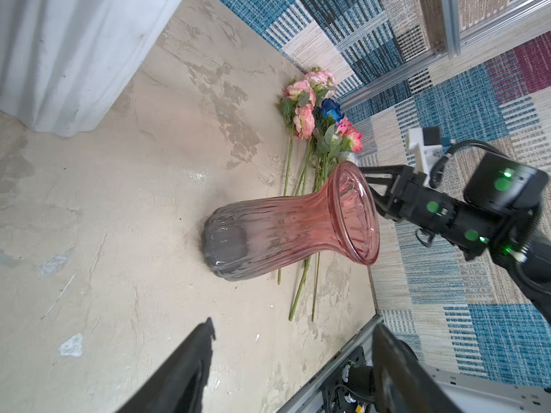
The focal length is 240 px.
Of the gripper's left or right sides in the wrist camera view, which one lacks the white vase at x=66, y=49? Right
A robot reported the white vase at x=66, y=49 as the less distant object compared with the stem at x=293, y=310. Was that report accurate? Yes
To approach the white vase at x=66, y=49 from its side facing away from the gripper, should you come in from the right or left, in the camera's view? Left
